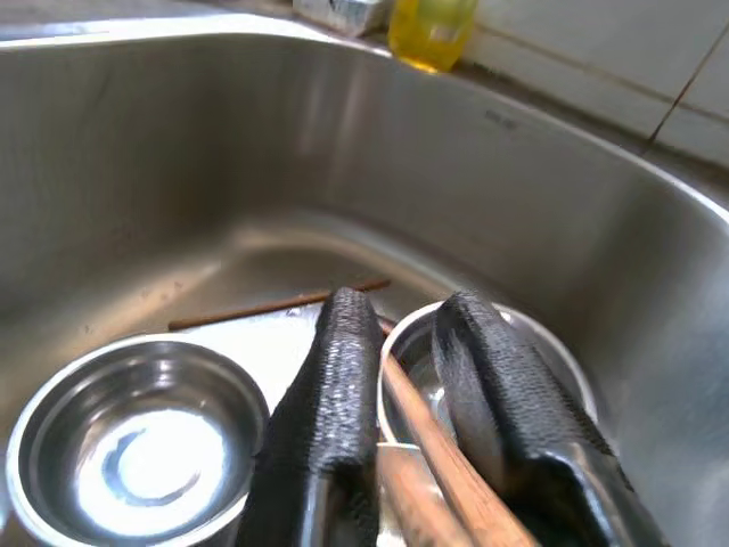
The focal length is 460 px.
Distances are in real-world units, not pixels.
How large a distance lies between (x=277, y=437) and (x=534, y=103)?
409 mm

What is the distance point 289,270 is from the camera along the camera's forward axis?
0.46m

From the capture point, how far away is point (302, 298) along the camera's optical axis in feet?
1.42

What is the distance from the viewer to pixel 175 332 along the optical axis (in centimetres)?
37.6

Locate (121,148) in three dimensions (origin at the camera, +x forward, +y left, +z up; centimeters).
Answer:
(31.9, 16.8, 8.1)

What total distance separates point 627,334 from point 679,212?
9.8 centimetres

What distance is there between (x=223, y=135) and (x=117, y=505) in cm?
28.1

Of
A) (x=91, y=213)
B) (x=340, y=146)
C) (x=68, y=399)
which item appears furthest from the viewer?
(x=340, y=146)

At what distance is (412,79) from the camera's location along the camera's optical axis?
1.351 feet

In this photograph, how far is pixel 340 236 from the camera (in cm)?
49.7

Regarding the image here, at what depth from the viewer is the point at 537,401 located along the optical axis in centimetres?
6.3

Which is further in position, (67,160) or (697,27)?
(697,27)

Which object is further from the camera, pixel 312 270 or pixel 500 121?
pixel 312 270

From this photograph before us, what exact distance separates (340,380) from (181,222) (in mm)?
375

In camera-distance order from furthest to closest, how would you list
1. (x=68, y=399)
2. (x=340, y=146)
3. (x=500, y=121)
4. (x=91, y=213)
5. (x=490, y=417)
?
(x=340, y=146), (x=500, y=121), (x=91, y=213), (x=68, y=399), (x=490, y=417)

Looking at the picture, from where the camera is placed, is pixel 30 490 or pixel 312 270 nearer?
pixel 30 490

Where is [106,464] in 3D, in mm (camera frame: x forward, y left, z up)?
(288, 161, -124)

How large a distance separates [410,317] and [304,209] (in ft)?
0.62

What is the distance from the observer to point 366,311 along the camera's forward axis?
8.6cm

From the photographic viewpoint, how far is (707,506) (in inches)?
9.49

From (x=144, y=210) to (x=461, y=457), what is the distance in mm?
357

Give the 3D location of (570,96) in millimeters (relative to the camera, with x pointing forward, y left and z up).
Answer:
(416, -185, 153)

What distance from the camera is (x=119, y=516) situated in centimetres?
27.0
